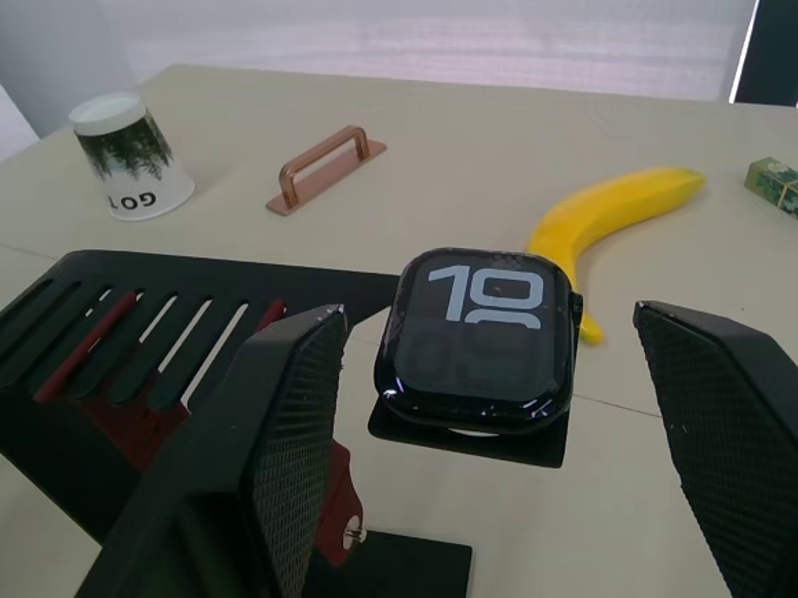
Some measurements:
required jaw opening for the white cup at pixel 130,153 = 64 millimeters
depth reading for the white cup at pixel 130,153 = 455 millimeters
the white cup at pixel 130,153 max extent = 112 millimeters
